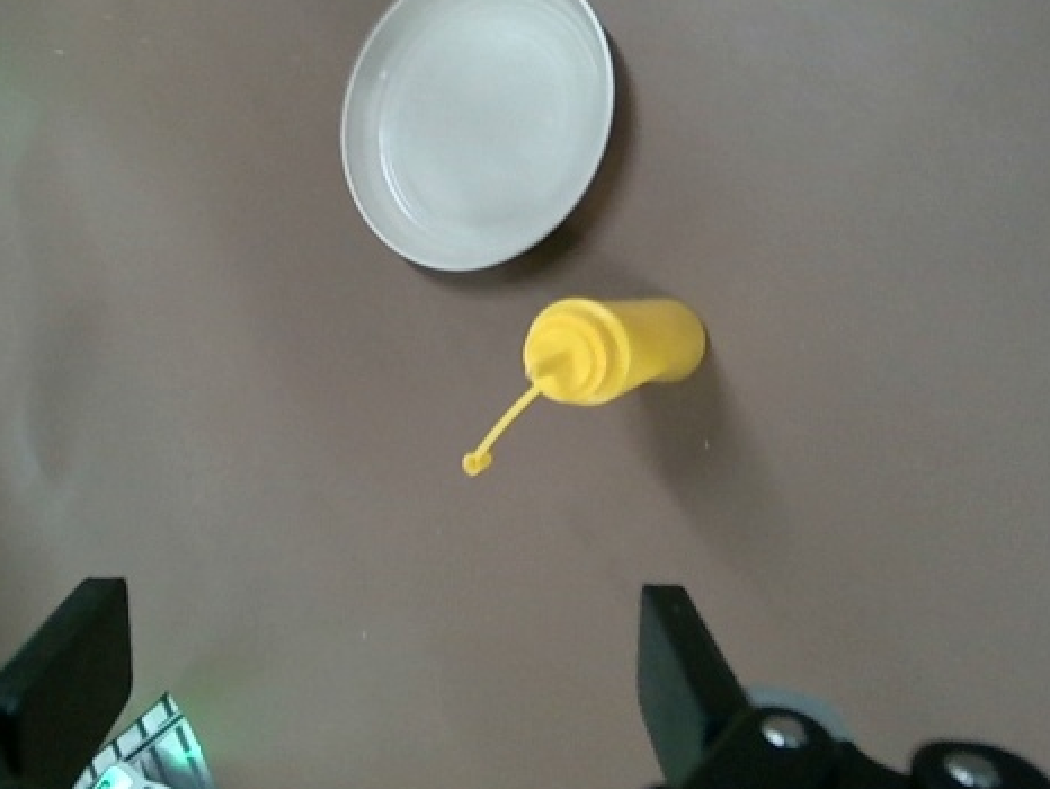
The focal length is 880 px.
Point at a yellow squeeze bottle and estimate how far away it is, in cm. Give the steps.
Pixel: (591, 350)
Edge pixels: (543, 311), (587, 405)
Size in pixels = sqrt((587 - 543)^2 + (405 - 311)^2) = 104 px
Actual size: about 4.4 cm
Distance from the camera = focal length * actual size / size in pixels = 880 * 4.4 / 104 = 37.2 cm
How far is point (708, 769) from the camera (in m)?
0.098
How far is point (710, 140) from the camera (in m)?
0.485
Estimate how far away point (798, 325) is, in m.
0.452
